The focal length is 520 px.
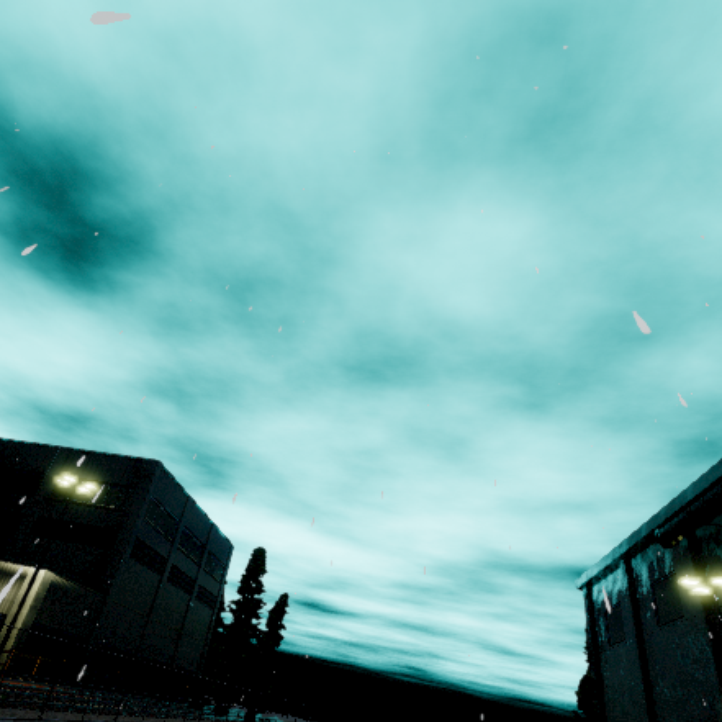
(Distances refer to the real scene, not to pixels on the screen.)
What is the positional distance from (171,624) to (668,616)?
38397mm

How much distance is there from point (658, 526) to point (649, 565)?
4.92 m

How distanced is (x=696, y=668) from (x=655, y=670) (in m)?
5.70

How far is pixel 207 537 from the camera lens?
2097 inches

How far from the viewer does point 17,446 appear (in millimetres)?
42092

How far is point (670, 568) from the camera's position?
3618 cm

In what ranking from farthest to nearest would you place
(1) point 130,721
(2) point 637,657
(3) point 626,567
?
(3) point 626,567, (2) point 637,657, (1) point 130,721

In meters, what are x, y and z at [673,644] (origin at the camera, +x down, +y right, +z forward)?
(17.18, 18.61, 35.34)

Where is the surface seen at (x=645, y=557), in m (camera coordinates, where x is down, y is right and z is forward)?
(13.62, 19.38, 39.81)

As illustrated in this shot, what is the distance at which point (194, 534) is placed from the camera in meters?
49.8

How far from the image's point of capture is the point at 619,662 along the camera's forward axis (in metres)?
43.5

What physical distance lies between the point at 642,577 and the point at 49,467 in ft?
149

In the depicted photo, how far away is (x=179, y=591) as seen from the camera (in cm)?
4775

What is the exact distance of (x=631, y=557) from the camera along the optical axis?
41.8m

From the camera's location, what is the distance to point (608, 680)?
4559 centimetres

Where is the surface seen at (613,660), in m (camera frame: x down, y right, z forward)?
(23.26, 19.10, 44.77)

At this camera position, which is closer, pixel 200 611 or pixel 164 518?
pixel 164 518

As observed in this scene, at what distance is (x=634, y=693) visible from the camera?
40.6m

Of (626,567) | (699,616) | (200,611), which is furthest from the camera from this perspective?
(200,611)

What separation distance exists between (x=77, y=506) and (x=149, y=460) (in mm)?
6202

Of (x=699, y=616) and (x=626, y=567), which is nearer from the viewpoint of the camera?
(x=699, y=616)

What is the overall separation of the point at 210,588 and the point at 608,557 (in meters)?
38.0
